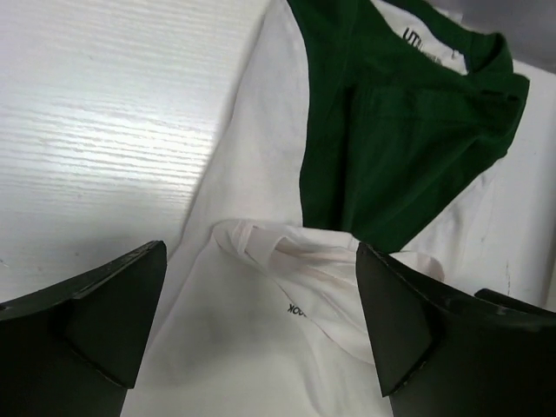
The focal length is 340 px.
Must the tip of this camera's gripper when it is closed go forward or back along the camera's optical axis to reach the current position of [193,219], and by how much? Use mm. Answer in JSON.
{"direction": "forward", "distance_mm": 72}

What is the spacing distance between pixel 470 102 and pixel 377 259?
24.4cm

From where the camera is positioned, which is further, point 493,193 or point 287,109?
point 493,193

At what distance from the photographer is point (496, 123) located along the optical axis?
11.72 inches

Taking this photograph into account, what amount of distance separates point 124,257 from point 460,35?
33.1 centimetres

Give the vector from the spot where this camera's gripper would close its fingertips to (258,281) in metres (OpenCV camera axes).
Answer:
(-0.004, 0.033, 0.094)

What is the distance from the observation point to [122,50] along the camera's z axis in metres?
0.198

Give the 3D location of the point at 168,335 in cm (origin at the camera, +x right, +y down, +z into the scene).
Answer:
(-6.7, 8.1, 22.2)

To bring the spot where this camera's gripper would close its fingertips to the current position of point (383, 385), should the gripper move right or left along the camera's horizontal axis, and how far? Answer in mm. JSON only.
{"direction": "right", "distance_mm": 43}

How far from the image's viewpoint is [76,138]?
0.193 metres

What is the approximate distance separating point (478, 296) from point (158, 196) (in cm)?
25.7

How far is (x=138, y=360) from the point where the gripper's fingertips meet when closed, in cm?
6.3

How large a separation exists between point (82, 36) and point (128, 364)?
0.179m

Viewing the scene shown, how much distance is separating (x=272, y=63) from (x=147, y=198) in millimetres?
123

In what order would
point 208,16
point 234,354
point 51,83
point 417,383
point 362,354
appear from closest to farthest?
point 417,383
point 51,83
point 208,16
point 234,354
point 362,354

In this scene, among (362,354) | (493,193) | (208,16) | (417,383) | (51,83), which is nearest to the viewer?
(417,383)

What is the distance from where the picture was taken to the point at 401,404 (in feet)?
0.316

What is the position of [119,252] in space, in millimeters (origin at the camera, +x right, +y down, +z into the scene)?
(-92, 25, 207)

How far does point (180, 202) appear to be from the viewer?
218mm

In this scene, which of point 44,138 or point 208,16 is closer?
point 44,138

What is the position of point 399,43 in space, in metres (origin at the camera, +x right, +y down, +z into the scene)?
(0.101, -0.133, 0.266)

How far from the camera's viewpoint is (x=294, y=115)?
241 millimetres

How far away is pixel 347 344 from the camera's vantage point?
10.83 inches

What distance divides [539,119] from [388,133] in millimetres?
205

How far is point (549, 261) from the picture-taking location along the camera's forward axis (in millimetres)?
372

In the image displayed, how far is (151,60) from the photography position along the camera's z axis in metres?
0.205

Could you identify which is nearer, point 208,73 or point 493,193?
point 208,73
